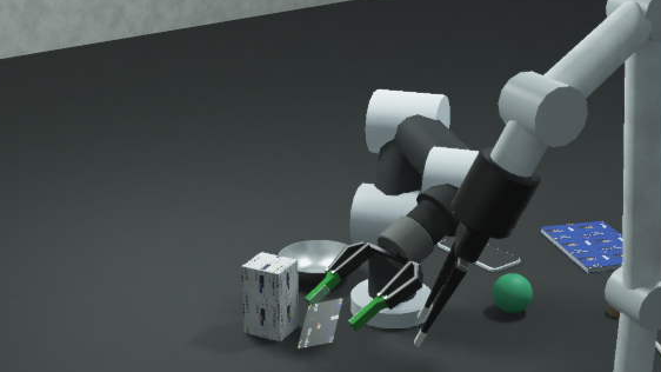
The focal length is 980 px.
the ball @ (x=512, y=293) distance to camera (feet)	5.3
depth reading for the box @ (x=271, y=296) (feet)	5.1
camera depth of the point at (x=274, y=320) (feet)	5.1
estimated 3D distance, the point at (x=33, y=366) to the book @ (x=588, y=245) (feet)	3.4
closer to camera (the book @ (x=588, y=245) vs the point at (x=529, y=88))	point at (x=529, y=88)
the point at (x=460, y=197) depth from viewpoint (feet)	3.5
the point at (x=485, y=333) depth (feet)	5.2
